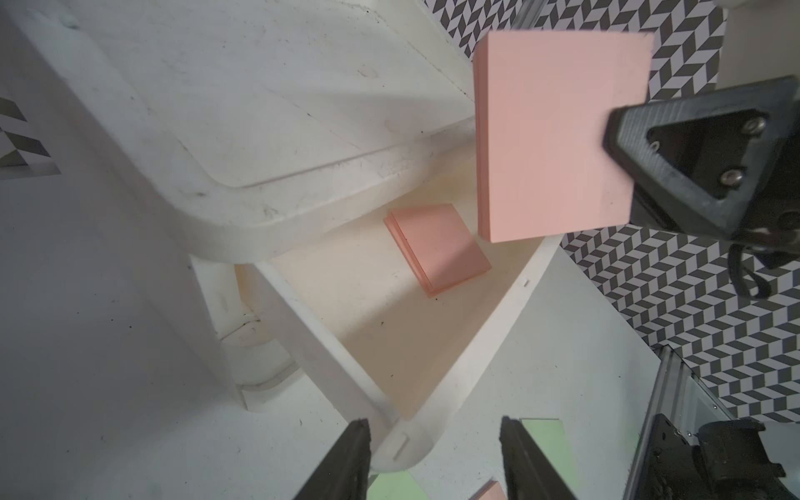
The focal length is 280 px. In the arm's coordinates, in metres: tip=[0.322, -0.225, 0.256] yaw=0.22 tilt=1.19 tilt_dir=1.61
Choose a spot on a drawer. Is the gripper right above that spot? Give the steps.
Drawer: pixel (359, 297)
Spot straight below the gripper: (407, 437)
Error right in the picture ≈ -0.017 m
Error up in the picture ≈ 0.092 m
Picture right, in the arm's axes = (cos(yaw), sin(yaw)) = (cos(0.22), sin(0.22)) = (0.976, 0.218)
Picture up, in the arm's axes = (-sin(yaw), cos(yaw)) = (-0.218, 0.976)
Move = error right · picture right + error up · picture up = -0.017 · (0.976, 0.218) + 0.092 · (-0.218, 0.976) = (-0.037, 0.086) m
Target = tip + move = (0.322, -0.225) + (-0.037, 0.086) = (0.285, -0.139) m
Distance to move = √((-0.037)² + 0.086²) = 0.094 m
Lined up (within 0.02 m)? 0.094 ≥ 0.02, so no
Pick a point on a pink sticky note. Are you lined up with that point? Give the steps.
Pink sticky note: pixel (554, 80)
Spot straight below the gripper: (407, 437)
Error right in the picture ≈ 0.027 m
Error up in the picture ≈ 0.113 m
Picture right, in the arm's axes = (cos(yaw), sin(yaw)) = (cos(0.22), sin(0.22)) = (0.976, 0.218)
Picture up, in the arm's axes = (-sin(yaw), cos(yaw)) = (-0.218, 0.976)
Move = error right · picture right + error up · picture up = 0.027 · (0.976, 0.218) + 0.113 · (-0.218, 0.976) = (0.002, 0.116) m
Target = tip + move = (0.322, -0.225) + (0.002, 0.116) = (0.324, -0.109) m
Distance to move = √(0.002² + 0.116²) = 0.116 m
Lined up (within 0.02 m)? 0.116 ≥ 0.02, so no
